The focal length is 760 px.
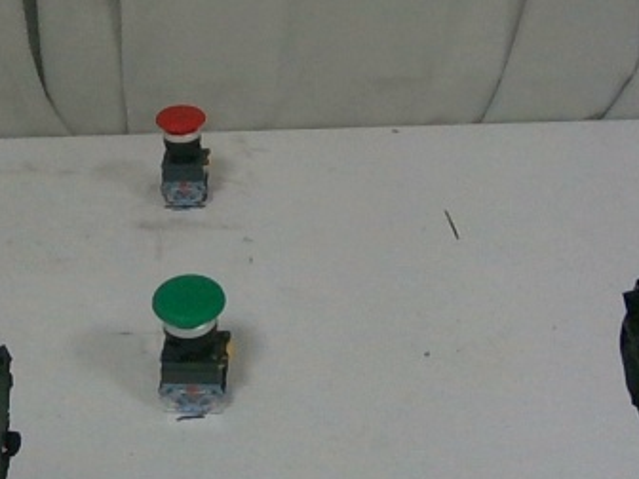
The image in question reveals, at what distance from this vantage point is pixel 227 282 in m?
0.531

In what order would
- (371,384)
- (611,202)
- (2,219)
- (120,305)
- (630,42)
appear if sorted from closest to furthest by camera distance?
(371,384) < (120,305) < (2,219) < (611,202) < (630,42)

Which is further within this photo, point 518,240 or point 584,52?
point 584,52

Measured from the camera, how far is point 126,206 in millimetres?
605

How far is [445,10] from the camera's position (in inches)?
25.35

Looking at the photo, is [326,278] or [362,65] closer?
[326,278]

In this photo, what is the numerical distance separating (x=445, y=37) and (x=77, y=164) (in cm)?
34.4

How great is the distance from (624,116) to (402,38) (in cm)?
24.1

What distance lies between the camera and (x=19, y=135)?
690mm

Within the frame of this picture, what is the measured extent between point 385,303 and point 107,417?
0.648 ft

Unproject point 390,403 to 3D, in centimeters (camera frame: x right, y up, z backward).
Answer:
(3.9, -9.3, -44.9)

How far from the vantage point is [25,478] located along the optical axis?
0.391m

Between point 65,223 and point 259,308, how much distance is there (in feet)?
0.605

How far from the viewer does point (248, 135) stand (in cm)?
70.9

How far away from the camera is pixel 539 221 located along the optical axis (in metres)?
0.611

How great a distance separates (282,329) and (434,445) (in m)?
0.122

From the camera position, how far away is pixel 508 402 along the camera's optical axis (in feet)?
1.493

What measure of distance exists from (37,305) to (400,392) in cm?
24.6

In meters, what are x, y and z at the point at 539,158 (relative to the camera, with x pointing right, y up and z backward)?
(0.192, 0.073, -0.692)

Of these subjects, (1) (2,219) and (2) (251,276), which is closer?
(2) (251,276)

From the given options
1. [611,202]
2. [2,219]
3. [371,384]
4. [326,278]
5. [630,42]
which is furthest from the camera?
[630,42]

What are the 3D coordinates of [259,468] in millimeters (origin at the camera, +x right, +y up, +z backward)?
(-32, -120, -406)

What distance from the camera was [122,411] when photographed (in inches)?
16.96
